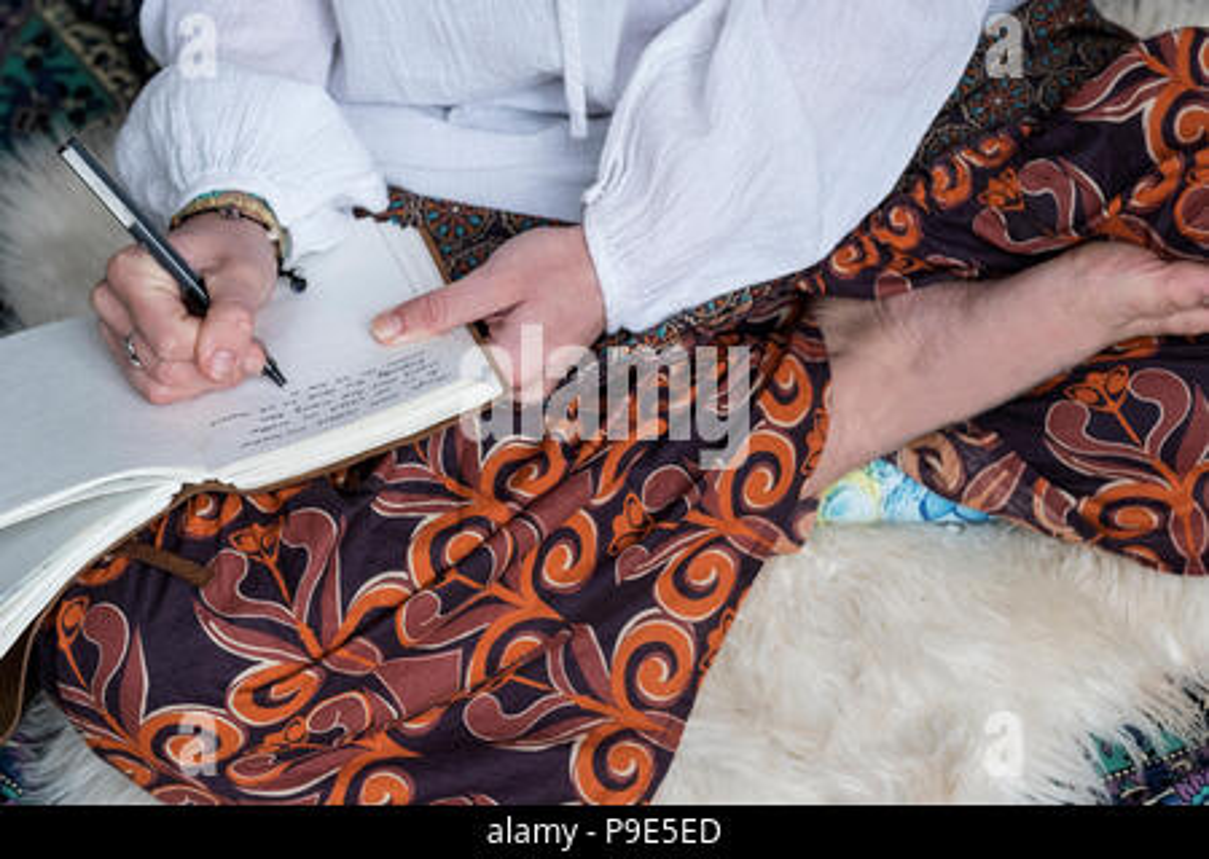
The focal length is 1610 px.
Q: is the black pen over 22 mm wide
Return a boolean.
A: false
Q: Give the true size of the black pen along its longest axis.
A: ~130 mm
